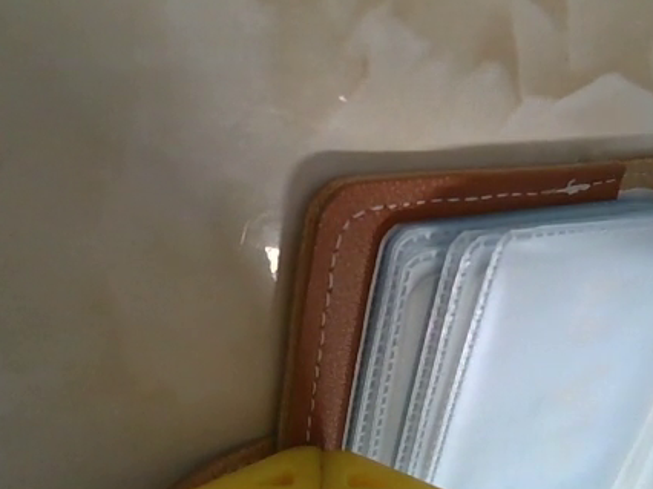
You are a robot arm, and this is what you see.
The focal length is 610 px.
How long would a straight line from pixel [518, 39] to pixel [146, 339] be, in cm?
6.2 centimetres
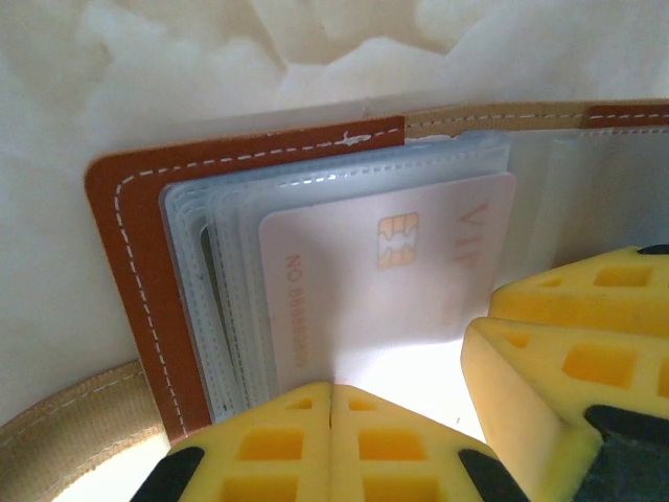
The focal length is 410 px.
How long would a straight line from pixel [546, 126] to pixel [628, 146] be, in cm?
2.5 centimetres
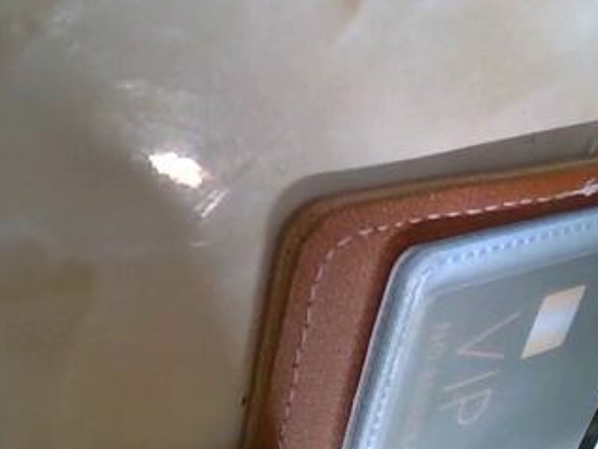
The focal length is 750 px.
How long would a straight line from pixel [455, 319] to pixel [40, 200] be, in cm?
5.4 centimetres
